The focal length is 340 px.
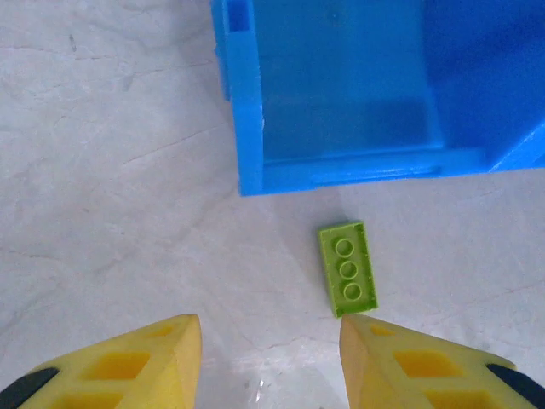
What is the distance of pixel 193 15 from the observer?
0.715 ft

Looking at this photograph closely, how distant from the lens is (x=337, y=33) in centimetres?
22.8

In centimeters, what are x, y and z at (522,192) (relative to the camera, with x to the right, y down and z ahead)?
(19.5, -1.0, 25.3)

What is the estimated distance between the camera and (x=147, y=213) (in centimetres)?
22.6

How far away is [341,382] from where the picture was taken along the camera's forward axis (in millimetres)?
250

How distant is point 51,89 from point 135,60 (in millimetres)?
57

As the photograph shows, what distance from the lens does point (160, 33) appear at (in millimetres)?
217

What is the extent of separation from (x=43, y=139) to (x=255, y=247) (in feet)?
0.51

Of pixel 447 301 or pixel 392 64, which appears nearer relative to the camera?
pixel 392 64

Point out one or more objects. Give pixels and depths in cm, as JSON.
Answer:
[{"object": "lime brick", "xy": [347, 267], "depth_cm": 23.4}]

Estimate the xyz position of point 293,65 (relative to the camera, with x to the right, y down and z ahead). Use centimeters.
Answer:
(1.7, -9.5, 22.6)

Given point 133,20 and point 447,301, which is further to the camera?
point 447,301

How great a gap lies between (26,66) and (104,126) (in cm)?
5.9

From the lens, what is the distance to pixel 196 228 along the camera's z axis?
0.23 meters

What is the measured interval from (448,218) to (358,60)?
0.437 feet

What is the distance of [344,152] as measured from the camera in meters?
0.23

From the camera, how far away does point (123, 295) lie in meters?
0.23
